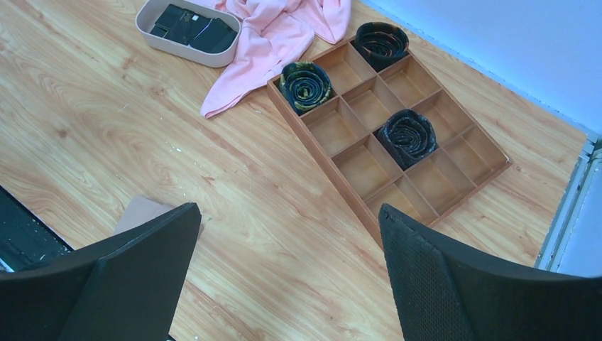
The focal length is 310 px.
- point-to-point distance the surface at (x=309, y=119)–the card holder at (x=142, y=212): 30 cm.
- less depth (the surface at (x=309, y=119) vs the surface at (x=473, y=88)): The surface at (x=309, y=119).
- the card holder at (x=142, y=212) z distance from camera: 46 cm.
